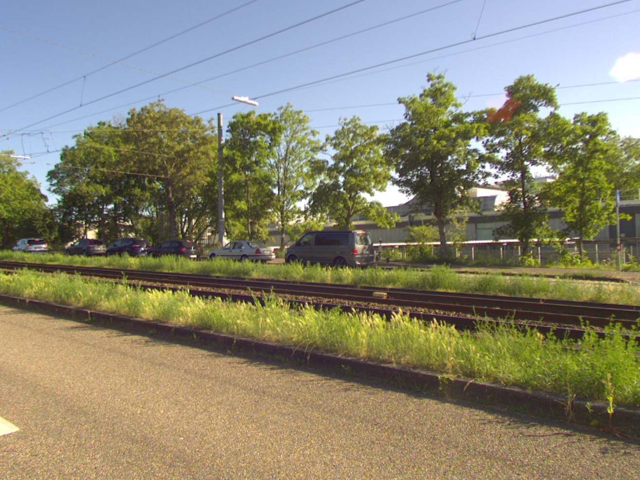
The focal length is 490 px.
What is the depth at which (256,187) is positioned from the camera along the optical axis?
130 feet

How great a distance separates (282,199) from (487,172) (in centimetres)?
1665

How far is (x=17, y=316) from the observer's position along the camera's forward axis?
8914mm

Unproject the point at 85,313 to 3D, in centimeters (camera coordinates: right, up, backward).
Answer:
(-421, -128, -842)

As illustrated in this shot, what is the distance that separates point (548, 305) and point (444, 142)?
47.1 feet

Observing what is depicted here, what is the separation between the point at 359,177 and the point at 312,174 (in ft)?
15.4

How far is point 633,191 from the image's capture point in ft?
275

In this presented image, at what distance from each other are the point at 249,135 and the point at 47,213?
39.2 m

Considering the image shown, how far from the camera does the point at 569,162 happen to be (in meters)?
27.5

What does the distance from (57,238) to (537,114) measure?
58.2m

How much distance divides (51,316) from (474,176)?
75.6 feet

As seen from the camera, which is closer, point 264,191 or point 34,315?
point 34,315

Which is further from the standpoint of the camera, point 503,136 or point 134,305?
point 503,136

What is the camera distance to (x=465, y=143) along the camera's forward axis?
78.8ft

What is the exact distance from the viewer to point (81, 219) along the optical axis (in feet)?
169

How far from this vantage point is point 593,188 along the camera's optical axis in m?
25.3

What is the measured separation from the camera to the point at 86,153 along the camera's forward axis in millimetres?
44661

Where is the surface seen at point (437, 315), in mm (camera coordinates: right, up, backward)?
(2013, -1267, -8732)

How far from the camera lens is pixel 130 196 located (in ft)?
160

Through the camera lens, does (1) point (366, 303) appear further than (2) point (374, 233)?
No

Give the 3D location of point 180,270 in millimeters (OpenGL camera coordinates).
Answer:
(-5756, -1234, -19679)

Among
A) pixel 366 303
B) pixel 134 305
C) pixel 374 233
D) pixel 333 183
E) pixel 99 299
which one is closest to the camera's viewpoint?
pixel 134 305

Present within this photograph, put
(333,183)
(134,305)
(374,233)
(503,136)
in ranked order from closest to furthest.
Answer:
(134,305) < (503,136) < (333,183) < (374,233)
